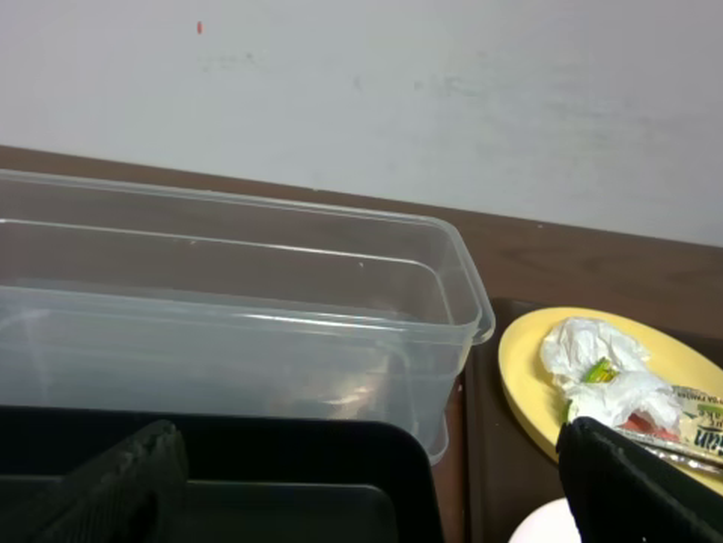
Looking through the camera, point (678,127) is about 56.0 cm away.
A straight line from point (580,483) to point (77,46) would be 65.6 cm long.
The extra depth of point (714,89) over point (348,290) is 16.8 cm.
